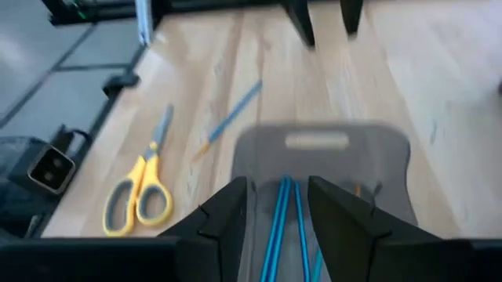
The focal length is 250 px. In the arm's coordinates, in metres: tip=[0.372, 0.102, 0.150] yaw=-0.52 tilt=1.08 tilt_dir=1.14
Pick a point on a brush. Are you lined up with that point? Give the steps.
Brush: at (274, 229)
Where the gripper would land if it went straight down: (291, 274)
Error right in the image ≈ -0.012 m
Error up in the image ≈ 0.039 m
Image right, in the arm's axes = (cos(yaw), sin(yaw)) = (cos(-0.52), sin(-0.52)) = (0.868, -0.497)
Image up, in the arm's axes = (-sin(yaw), cos(yaw)) = (0.497, 0.868)
Move = error right * image right + error up * image up = -0.012 * (0.868, -0.497) + 0.039 * (0.497, 0.868) = (0.009, 0.040) m
Target = tip + move = (0.372, 0.102) + (0.009, 0.040) = (0.381, 0.142) m
Distance to move = sqrt(0.009^2 + 0.040^2) = 0.041 m
Lined up (within 0.02 m)? 0.041 >= 0.02, so no
